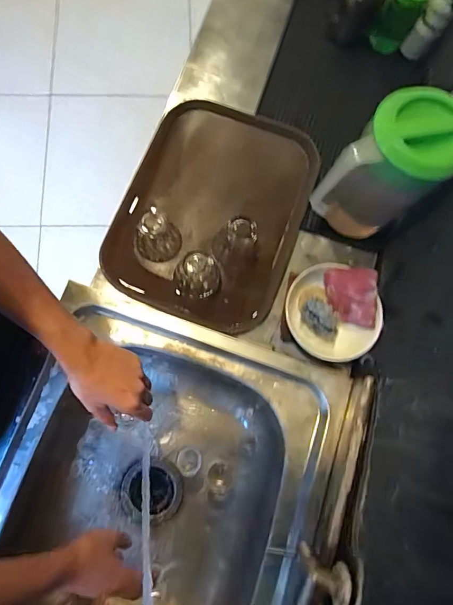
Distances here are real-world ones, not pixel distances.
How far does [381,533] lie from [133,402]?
12.72 inches

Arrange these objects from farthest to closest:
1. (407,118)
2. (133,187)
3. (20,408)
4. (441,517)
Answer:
1. (133,187)
2. (20,408)
3. (407,118)
4. (441,517)

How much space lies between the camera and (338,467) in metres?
0.555

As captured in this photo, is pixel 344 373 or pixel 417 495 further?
pixel 344 373

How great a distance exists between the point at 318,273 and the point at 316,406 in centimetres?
21.4

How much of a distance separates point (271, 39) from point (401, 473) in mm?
848

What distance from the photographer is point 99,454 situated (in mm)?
679

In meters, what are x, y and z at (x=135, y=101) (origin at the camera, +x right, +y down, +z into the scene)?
(-0.405, -0.892, 1.628)

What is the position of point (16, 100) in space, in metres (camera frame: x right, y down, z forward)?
(-0.969, -0.931, 1.645)

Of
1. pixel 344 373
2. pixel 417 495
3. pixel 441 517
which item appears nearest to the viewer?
pixel 441 517

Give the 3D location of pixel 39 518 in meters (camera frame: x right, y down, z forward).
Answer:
(-0.331, 0.379, 0.652)

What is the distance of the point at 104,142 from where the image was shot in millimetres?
1779

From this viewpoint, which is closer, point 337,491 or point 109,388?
point 109,388

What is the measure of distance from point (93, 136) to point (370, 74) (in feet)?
4.517

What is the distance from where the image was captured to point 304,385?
0.625 m

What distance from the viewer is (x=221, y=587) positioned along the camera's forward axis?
639mm

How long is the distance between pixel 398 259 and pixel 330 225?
13.2cm

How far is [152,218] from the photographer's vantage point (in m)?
0.578

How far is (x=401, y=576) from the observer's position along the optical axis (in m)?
0.400

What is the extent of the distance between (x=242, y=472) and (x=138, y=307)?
35.9cm

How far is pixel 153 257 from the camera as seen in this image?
2.081ft

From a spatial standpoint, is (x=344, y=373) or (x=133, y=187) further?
(x=133, y=187)

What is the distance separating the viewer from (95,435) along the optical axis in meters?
0.682
